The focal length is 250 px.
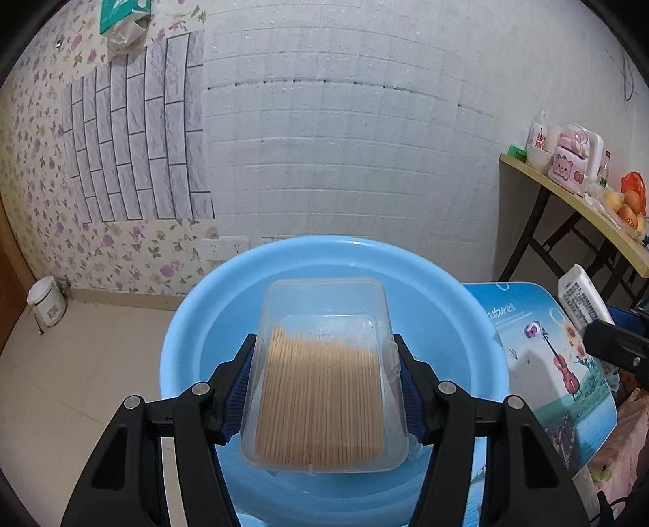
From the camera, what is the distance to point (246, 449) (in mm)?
73

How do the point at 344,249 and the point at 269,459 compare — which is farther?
the point at 344,249

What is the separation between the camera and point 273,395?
93 millimetres

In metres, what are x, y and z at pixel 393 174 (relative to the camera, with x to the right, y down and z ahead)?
(0.199, -0.289, 0.656)

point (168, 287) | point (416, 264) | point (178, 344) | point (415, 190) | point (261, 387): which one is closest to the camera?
point (261, 387)

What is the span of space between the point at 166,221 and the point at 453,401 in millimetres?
896

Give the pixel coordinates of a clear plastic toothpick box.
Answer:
(325, 377)

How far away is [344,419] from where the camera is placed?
85 millimetres

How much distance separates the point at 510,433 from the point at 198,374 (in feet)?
0.595

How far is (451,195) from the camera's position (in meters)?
0.694

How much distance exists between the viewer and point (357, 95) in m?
0.510

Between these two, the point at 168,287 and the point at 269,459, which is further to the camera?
the point at 168,287

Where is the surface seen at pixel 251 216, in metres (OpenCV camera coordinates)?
(-0.223, -0.178, 0.728)

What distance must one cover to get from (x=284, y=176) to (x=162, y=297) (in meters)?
0.760

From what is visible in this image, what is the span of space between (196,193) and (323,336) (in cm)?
72.4

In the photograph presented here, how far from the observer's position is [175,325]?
0.512ft

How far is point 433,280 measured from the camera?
0.227 m

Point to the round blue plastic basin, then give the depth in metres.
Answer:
(195, 324), 0.173 metres

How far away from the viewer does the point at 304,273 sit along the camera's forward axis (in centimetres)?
26.1
